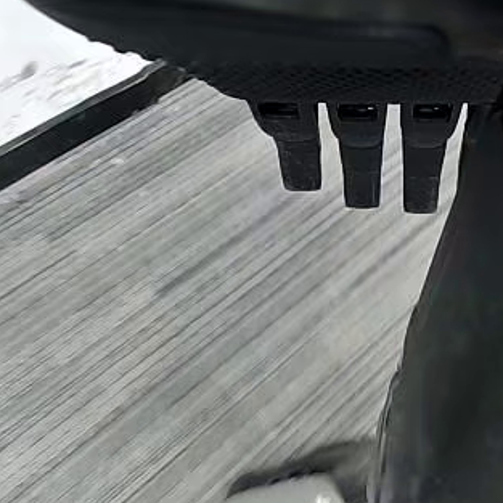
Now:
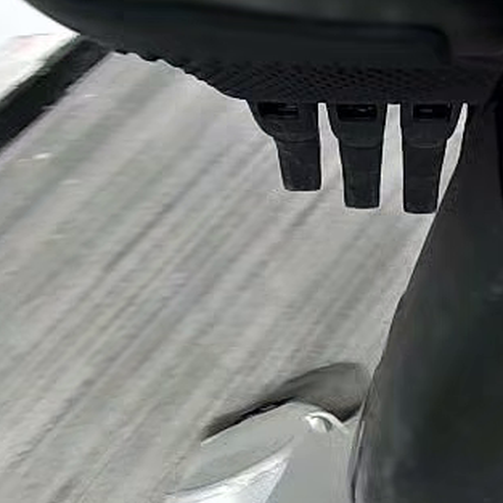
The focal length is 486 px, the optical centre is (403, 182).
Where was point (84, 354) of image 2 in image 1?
[122, 378]
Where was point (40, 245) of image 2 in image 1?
[102, 253]
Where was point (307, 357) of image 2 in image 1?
[343, 426]
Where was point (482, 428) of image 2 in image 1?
on the gripper
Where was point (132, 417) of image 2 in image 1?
[158, 455]
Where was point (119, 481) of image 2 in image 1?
out of view
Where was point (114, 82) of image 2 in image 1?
[209, 101]
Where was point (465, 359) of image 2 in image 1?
on the gripper
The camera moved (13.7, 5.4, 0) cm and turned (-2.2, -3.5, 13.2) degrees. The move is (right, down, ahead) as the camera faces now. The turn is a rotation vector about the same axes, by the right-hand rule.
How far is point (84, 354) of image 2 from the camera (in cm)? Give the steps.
Match in image 1: (122, 378)
Lens distortion: small
Corrected for the turn = (122, 378) rotated by (2.2, 3.5, -13.2) degrees = (211, 404)
Disparity in x = 211 - 84 = 127 px
Pixels from centre = 211 - 403 = -192 px
Depth = (focal length * move right - pixels from centre * move ahead) / disparity = (486 * 13.7 - (-192) * 0) / 127 = (6658.2 - 0) / 127 = 6658.2 / 127 = 52.4 cm
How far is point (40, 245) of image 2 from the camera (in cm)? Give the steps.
Match in image 1: (102, 253)
Lens distortion: small
Corrected for the turn = (102, 253) rotated by (2.2, 3.5, -13.2) degrees = (164, 293)
Disparity in x = 164 - 40 = 124 px
Pixels from centre = 164 - 403 = -239 px
Depth = (focal length * move right - pixels from centre * move ahead) / disparity = (486 * 13.7 - (-239) * 0) / 124 = (6658.2 - 0) / 124 = 6658.2 / 124 = 53.7 cm
